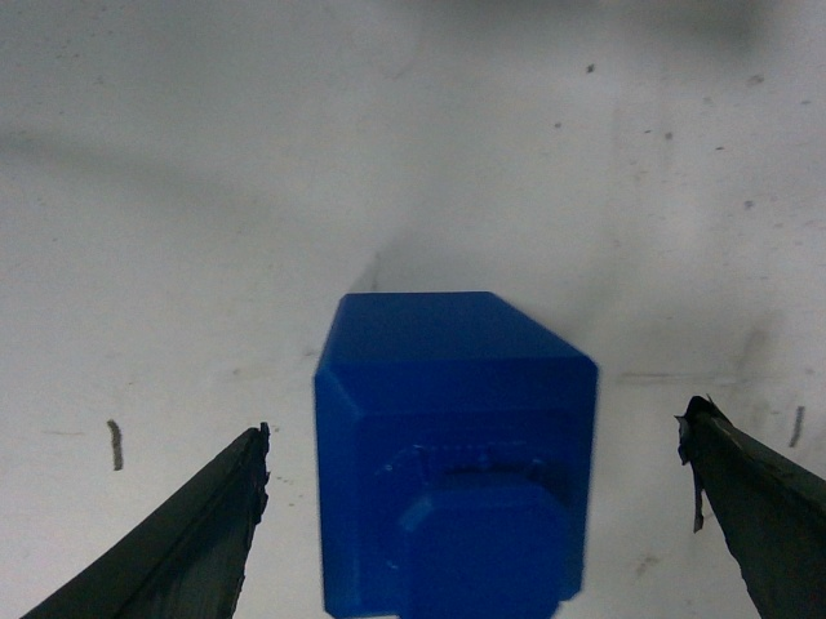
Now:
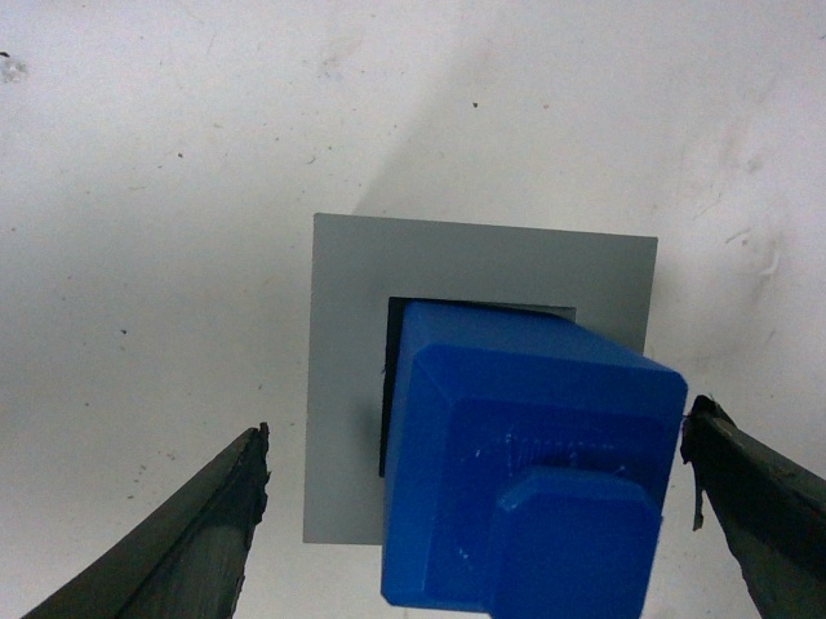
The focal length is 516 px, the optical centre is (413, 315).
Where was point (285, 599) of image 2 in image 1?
[175, 221]
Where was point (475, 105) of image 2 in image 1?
out of view
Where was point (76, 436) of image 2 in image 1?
out of view
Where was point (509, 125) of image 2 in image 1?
out of view
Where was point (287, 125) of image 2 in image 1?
out of view
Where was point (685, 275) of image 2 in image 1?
out of view
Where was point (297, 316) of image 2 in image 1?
out of view
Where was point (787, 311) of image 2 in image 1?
out of view
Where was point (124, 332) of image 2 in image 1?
out of view
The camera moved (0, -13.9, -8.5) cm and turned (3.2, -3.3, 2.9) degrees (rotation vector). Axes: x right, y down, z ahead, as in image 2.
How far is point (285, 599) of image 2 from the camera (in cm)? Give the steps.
In image 1: (175, 221)
Lens distortion: small
With the camera's turn undone = (175, 221) rotated by (-3.2, 3.3, -2.9) degrees = (208, 263)
Disparity in y = 263 - 599 = -336 px
Pixels from centre = 263 - 315 = -52 px
Depth = (focal length * move down - pixels from centre * move ahead) / disparity = (516 * (-13.9) - (-52) * (-8.5)) / (-336) = (-7172.4 - 442) / (-336) = -7614.4 / (-336) = 22.7 cm
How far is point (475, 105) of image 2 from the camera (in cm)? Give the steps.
In image 1: out of view, so can't triangulate
Depth: about 19.6 cm
